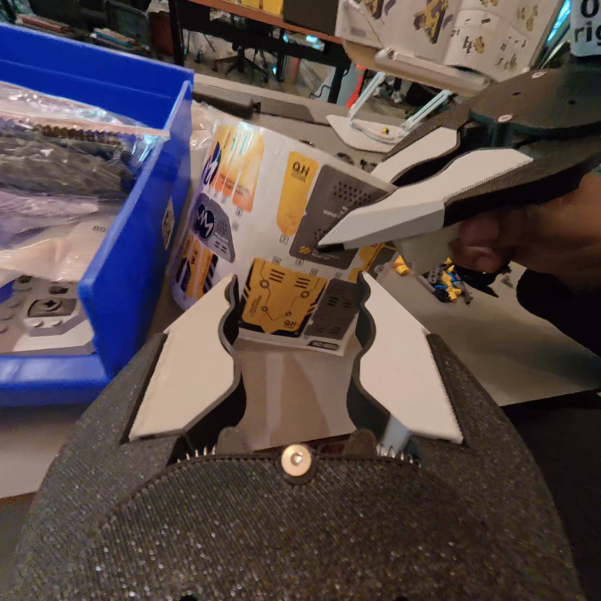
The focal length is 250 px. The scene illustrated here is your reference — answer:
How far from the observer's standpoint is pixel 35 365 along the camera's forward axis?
0.112 m

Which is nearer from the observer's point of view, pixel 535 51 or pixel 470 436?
pixel 470 436

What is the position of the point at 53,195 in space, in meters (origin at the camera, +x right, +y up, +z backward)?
(-0.156, 0.066, -0.160)

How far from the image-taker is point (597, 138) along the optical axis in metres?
0.105

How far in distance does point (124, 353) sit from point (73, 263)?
6.0cm

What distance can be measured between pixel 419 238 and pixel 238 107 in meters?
0.476

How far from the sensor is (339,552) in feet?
0.133

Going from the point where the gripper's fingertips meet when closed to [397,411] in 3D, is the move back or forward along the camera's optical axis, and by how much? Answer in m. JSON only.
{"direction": "back", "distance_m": 0.087}

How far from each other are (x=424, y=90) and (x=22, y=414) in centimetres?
501.8

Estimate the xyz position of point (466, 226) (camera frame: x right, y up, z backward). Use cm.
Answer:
(9.4, 4.2, -14.2)

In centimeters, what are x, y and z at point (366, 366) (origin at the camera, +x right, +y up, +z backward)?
(2.0, -2.0, -7.8)

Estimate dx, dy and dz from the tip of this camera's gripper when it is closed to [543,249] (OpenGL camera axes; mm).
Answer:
(154, 18, -7)

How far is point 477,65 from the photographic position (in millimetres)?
414

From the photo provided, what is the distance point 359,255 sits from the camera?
0.154 m

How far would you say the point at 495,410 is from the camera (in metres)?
0.066

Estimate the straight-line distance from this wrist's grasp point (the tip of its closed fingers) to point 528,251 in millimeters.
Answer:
152

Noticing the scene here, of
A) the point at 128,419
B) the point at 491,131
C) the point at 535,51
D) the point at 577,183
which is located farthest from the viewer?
the point at 535,51

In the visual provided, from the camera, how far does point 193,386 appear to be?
72 mm

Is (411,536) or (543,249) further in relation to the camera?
(543,249)

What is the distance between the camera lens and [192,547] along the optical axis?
0.134 feet

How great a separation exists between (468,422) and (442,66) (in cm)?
56.8

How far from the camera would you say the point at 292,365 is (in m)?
0.194

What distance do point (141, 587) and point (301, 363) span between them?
16.2 centimetres

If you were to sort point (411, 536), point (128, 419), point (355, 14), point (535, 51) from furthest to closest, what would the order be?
point (535, 51)
point (355, 14)
point (128, 419)
point (411, 536)

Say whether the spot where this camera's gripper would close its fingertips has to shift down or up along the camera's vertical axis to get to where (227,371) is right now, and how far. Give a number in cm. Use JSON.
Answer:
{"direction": "down", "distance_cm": 3.6}

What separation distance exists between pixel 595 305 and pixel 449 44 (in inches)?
18.14

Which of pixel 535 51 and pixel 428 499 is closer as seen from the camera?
pixel 428 499
